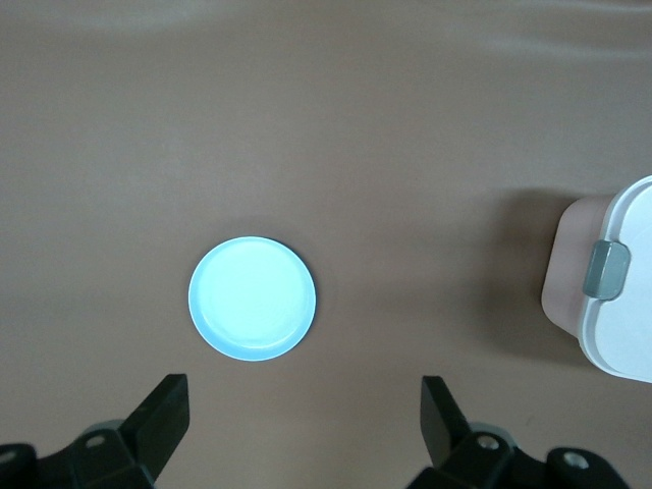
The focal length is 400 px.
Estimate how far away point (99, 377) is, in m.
0.609
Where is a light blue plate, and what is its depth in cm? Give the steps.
Position in the image: (252, 297)
Edges: (188, 298), (315, 298)
Span in the image = 315 − 188 = 127 px
Actual span ≈ 18.7 cm
Depth = focal length × actual span ÷ span in the image = 400 × 18.7 ÷ 127 = 58.9 cm
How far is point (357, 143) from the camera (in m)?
0.571
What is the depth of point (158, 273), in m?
0.591
